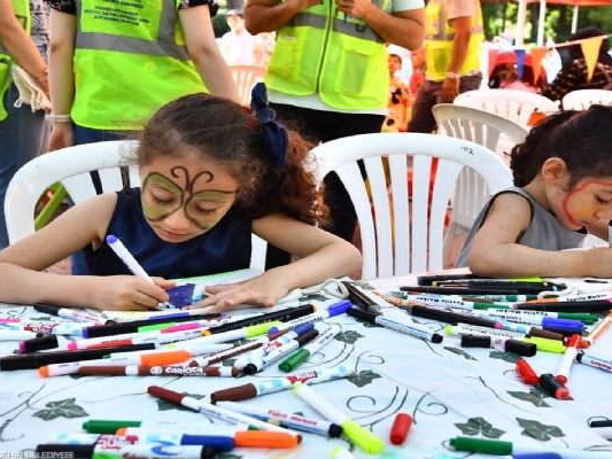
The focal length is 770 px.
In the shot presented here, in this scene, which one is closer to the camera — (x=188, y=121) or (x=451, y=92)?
(x=188, y=121)

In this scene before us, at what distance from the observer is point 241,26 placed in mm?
6842

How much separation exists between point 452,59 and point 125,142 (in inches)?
116

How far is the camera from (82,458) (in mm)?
710

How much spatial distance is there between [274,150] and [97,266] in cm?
47

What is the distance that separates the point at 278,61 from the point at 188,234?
1200 millimetres

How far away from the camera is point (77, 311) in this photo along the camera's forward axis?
1159 millimetres

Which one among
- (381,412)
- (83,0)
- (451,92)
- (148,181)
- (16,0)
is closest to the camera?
(381,412)

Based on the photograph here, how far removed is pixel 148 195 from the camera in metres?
1.38

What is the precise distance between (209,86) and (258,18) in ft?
1.59

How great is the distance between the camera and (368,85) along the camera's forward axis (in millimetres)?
2539

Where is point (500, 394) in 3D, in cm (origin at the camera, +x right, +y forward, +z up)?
(22, 88, -19)

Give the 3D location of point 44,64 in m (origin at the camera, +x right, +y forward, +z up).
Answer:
(-0.83, 2.47, 0.52)

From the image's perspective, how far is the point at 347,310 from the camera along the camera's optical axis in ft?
3.83

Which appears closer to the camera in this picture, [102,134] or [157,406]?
[157,406]

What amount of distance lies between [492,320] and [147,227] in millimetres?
743

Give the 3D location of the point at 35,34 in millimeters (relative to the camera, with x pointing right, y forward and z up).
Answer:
(-987, 2837, 710)

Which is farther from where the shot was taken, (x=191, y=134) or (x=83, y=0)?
(x=83, y=0)

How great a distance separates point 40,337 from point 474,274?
0.81 metres

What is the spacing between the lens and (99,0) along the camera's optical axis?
6.61 feet

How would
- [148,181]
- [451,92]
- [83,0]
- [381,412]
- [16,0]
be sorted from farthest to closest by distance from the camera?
[451,92], [16,0], [83,0], [148,181], [381,412]

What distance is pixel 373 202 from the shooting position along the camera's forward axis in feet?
6.69

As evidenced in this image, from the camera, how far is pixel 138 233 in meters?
1.56
